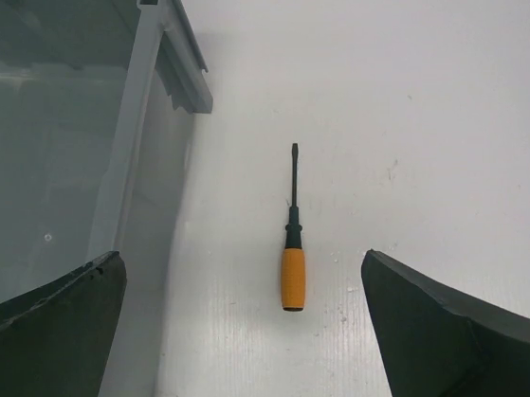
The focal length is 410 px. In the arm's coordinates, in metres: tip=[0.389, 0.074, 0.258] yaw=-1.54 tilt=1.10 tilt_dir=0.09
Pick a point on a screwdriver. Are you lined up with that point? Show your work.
Screwdriver: pixel (293, 264)
Where the gripper would land if lowered vertically: (274, 286)
Gap right in the image ~ 0.018 m
Gap up in the image ~ 0.018 m
Image right, in the arm's axes = (cos(yaw), sin(yaw)) = (cos(-1.54), sin(-1.54)) = (0.031, -1.000)
Image up, in the arm's axes = (-sin(yaw), cos(yaw)) = (1.000, 0.031)
Move = gap right * image right + gap up * image up = 0.018 * (0.031, -1.000) + 0.018 * (1.000, 0.031) = (0.019, -0.017) m
New position = tip + move = (0.389, 0.074) + (0.019, -0.017) = (0.408, 0.057) m
Length of the move = sqrt(0.019**2 + (-0.017)**2) = 0.025 m
Lined up (within 0.02 m)? 0.025 >= 0.02, so no
